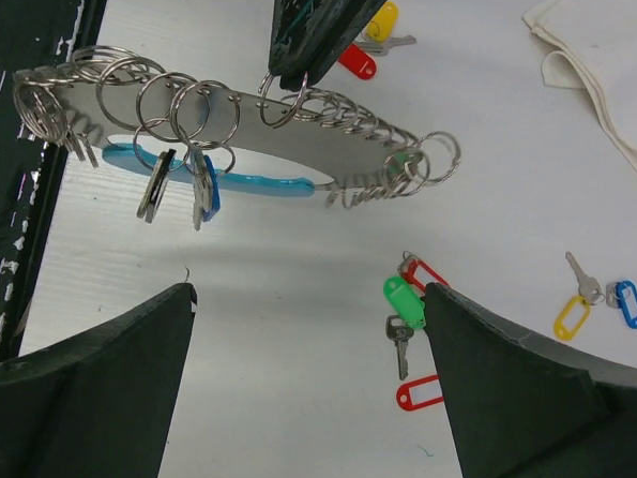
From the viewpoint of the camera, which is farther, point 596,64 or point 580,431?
point 596,64

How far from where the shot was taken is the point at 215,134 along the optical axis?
140mm

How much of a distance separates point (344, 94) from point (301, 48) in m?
0.265

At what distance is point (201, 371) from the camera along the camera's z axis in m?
0.303

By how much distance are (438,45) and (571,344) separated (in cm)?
31.2

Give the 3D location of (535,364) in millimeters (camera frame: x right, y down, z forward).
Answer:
(41, 24, 79)

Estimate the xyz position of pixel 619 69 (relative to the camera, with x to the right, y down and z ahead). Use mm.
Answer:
(319, -180, 443)

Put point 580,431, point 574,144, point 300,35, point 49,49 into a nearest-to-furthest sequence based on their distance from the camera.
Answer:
point 580,431, point 300,35, point 49,49, point 574,144

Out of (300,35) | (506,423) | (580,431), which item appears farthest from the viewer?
(300,35)

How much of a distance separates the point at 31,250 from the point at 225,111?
23.5cm

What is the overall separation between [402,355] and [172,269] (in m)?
0.195

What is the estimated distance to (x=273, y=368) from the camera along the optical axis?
31.7 centimetres

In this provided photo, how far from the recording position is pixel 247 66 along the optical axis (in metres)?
0.354

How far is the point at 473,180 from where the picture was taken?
393 mm

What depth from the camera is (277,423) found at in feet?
1.019

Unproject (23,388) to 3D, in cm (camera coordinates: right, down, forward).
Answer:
(-4.4, 2.2, 6.1)

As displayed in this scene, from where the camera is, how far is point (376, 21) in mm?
387

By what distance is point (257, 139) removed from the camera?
14.5cm

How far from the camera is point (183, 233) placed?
12.48 inches

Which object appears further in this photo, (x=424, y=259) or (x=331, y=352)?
(x=424, y=259)

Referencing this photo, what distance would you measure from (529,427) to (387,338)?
0.883ft

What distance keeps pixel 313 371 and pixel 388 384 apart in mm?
64

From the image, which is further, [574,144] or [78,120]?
[574,144]
